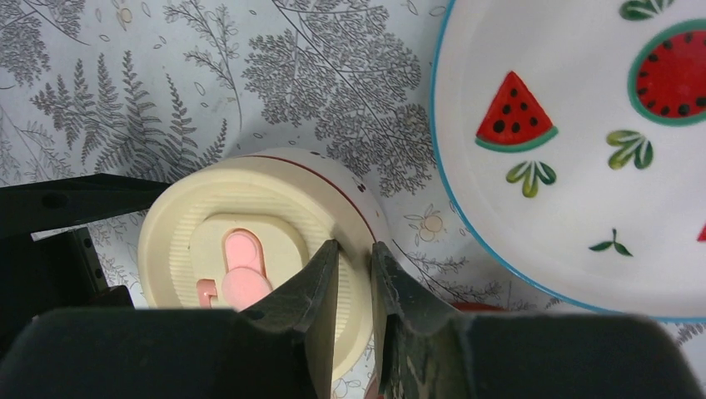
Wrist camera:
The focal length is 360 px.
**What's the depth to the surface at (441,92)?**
163 millimeters

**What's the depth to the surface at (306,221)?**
148 millimeters

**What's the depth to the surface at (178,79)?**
208 millimeters

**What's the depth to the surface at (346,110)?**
191 millimeters

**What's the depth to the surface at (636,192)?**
163 millimeters

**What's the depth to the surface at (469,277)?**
203 millimeters

